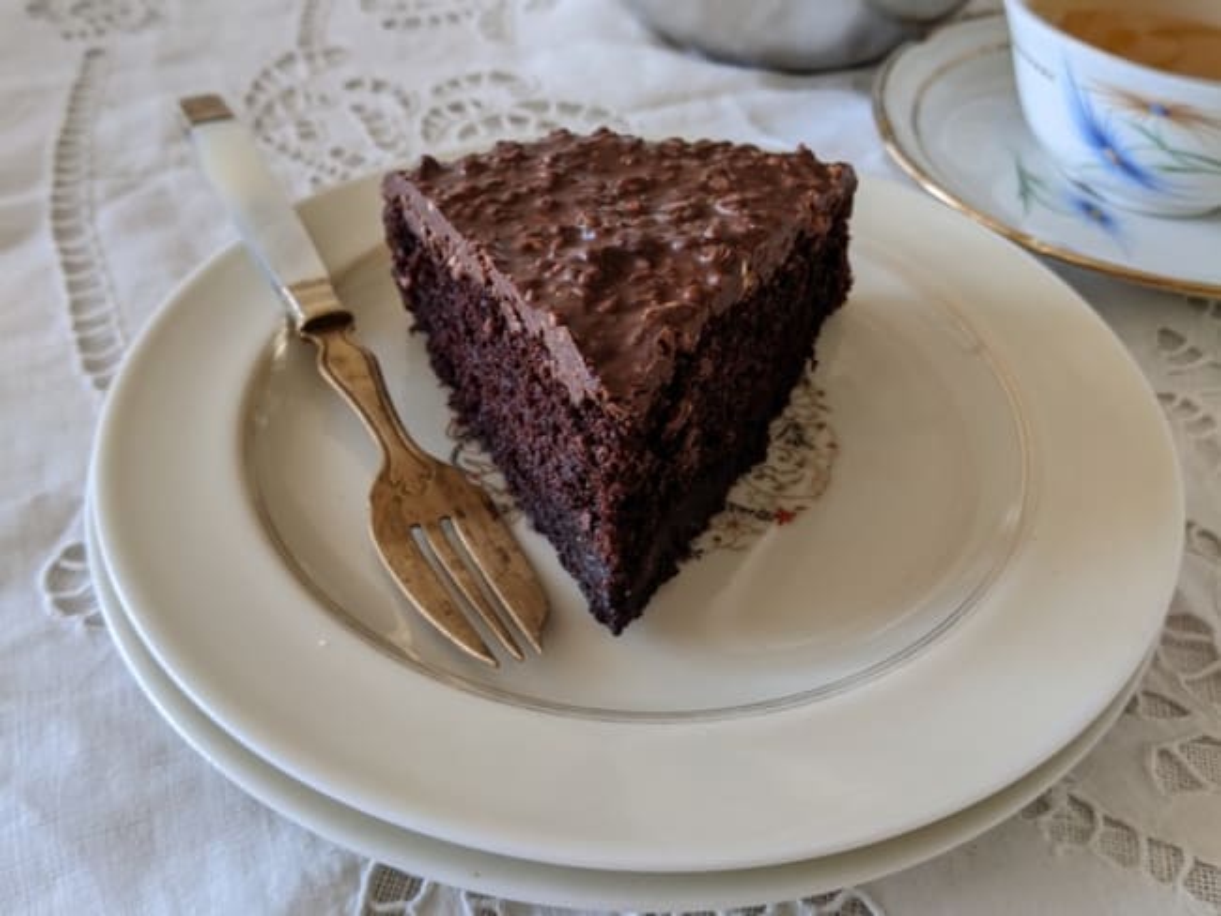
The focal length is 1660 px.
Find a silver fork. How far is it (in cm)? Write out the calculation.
Location: (406, 485)
Endpoints: (192, 96), (519, 659)
Size in pixels = sqrt((519 - 192)^2 + (659 - 96)^2) = 651 px
Actual size ≈ 12.2 cm
Distance from the camera = focal length * actual size / size in pixels = 1660 * 12.2 / 651 = 31.1 cm
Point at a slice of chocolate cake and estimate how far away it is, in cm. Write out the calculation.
Location: (620, 325)
Endpoints: (620, 137), (620, 629)
Size in pixels = 629 - 137 = 492 px
Actual size ≈ 9.3 cm
Distance from the camera = focal length * actual size / size in pixels = 1660 * 9.3 / 492 = 31.4 cm
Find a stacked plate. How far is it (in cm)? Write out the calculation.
Location: (729, 661)
Endpoints: (106, 609), (1173, 579)
Size in pixels = sqrt((1173 - 106)^2 + (609 - 579)^2) = 1067 px
Actual size ≈ 18.4 cm
Distance from the camera = focal length * actual size / size in pixels = 1660 * 18.4 / 1067 = 28.6 cm
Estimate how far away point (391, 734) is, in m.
0.26
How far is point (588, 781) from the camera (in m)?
0.26
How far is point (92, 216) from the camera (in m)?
0.40
